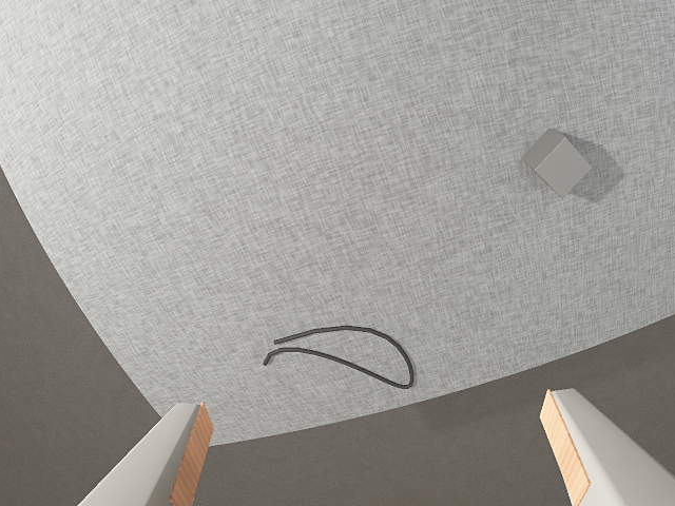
distance from the point at <602, 383> to the cube at <557, 162> is roughly 57.9 in
Depth comparison of the cube at <557, 162> and the point at <308, 313>: the farther is the point at <308, 313>.
Going straight from the point at <308, 313> to the point at <247, 488> covers 67.5 in.
The point at <516, 295> lies at roughly 17.6 in from the camera.
The image puts the point at <190, 302> at a depth of 18.7 in.
